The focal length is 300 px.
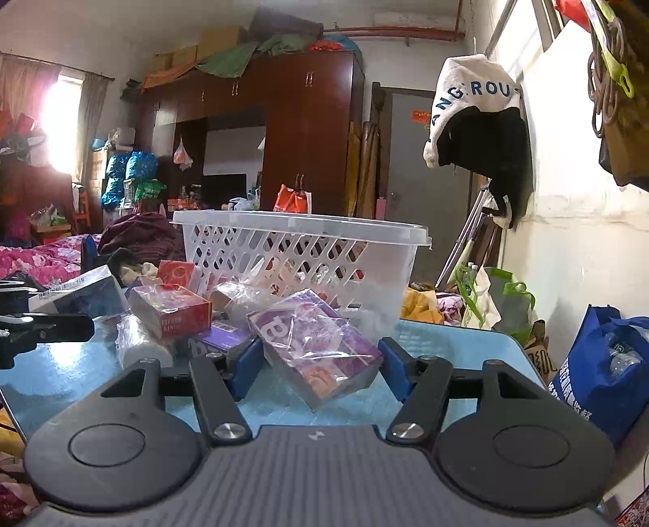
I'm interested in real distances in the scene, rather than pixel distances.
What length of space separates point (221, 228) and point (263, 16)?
10.923ft

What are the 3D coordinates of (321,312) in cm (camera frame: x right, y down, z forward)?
(0.0, 2.1, 14.6)

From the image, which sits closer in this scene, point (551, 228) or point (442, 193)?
point (551, 228)

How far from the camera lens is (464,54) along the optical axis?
230.1 centimetres

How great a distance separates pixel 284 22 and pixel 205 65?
968mm

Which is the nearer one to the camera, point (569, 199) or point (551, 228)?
point (569, 199)

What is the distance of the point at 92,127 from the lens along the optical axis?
262.3 centimetres

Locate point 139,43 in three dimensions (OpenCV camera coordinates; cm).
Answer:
(-249.4, -310.8, 267.8)

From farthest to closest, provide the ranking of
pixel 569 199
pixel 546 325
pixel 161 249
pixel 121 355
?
pixel 161 249
pixel 546 325
pixel 569 199
pixel 121 355

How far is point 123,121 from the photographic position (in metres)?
3.00

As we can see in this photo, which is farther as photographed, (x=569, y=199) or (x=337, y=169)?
(x=337, y=169)

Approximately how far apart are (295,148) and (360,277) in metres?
2.50

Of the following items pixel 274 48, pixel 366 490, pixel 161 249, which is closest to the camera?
pixel 366 490

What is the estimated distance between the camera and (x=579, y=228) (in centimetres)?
64.5

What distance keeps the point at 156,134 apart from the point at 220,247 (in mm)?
3566

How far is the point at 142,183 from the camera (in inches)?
108.05

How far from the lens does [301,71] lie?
2.34m

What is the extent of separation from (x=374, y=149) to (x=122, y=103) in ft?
10.92

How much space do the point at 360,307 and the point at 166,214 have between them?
325.1 centimetres

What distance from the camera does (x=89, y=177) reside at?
9.076 feet

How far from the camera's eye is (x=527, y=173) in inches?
41.61

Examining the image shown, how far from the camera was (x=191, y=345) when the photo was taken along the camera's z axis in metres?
0.21

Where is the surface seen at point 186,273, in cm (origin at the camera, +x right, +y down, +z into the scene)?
(-14.2, 0.3, 29.8)
